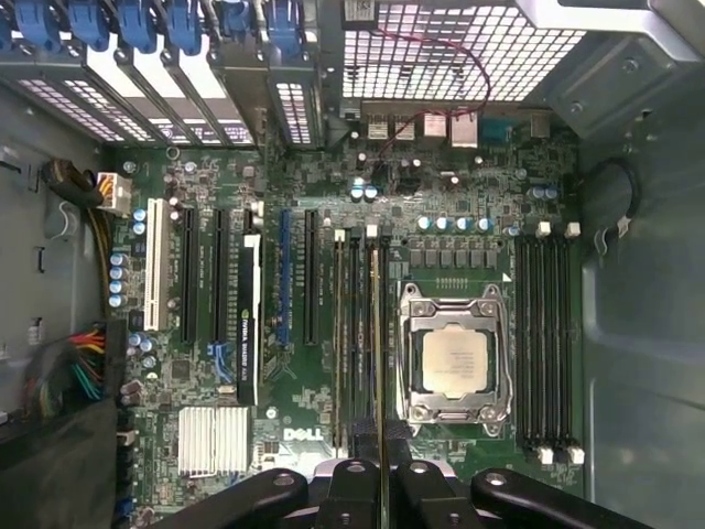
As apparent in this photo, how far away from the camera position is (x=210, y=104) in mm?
232

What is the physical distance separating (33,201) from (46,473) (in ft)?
0.449

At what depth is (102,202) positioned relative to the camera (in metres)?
0.259

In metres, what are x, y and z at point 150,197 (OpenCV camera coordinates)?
(-0.136, -0.050, 0.295)

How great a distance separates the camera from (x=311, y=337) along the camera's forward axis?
290 millimetres

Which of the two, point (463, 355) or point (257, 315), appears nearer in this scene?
point (257, 315)

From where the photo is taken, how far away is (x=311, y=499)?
107mm

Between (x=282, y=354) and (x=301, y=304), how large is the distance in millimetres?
35

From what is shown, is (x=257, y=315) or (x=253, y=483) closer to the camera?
(x=253, y=483)

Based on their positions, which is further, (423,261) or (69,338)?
(423,261)

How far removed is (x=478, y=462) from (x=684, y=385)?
13.3 cm

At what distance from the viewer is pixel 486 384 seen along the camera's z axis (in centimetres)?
28.9

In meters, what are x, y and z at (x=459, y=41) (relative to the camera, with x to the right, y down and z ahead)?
(0.051, -0.107, 0.202)

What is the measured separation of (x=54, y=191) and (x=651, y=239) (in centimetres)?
32.9

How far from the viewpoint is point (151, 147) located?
295 millimetres

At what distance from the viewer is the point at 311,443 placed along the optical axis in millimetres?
290

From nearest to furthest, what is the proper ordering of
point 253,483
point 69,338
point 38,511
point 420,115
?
point 253,483 → point 38,511 → point 69,338 → point 420,115

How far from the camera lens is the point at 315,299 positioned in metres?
0.292

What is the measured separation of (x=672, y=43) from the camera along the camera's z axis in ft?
0.560

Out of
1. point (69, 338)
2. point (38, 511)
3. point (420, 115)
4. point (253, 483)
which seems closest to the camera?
point (253, 483)

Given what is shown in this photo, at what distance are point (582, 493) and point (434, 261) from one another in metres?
0.187

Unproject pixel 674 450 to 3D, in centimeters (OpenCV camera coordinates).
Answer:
(16.4, 9.1, 21.9)
